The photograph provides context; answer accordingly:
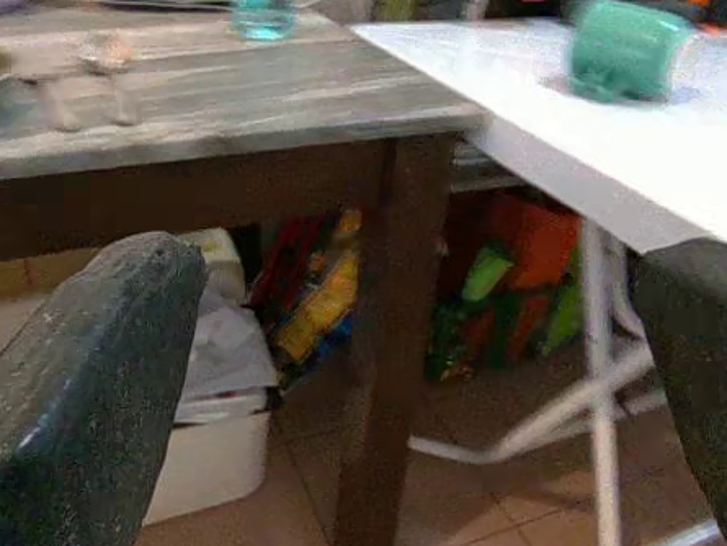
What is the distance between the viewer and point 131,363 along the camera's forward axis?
2.94 inches

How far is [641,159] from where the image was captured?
1.590 ft

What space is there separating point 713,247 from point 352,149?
45.7 cm

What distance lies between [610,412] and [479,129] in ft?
1.336

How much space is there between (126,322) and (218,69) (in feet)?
1.868

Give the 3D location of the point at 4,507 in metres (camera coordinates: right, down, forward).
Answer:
(-0.030, 0.019, 0.056)

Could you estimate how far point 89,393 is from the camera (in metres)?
0.065

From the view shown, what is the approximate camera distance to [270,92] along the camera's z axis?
0.550 meters

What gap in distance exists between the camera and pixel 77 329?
6.8 cm

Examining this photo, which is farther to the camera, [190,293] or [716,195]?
[716,195]

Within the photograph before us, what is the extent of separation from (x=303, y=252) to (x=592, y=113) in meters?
0.614

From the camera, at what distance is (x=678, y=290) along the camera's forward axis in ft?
0.294

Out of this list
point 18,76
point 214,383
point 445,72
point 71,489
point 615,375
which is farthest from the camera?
point 214,383

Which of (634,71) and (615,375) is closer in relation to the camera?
(634,71)

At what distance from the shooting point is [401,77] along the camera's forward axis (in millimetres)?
609

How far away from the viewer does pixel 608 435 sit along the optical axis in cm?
80.4

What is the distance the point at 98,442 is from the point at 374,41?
751mm

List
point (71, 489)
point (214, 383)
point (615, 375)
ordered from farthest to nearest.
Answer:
point (214, 383), point (615, 375), point (71, 489)

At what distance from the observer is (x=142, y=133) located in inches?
18.09

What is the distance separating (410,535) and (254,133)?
746mm

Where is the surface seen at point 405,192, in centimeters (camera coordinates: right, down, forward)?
(3.7, -7.3, 58.3)

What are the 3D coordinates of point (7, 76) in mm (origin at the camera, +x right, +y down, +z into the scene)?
(-255, -141, 457)
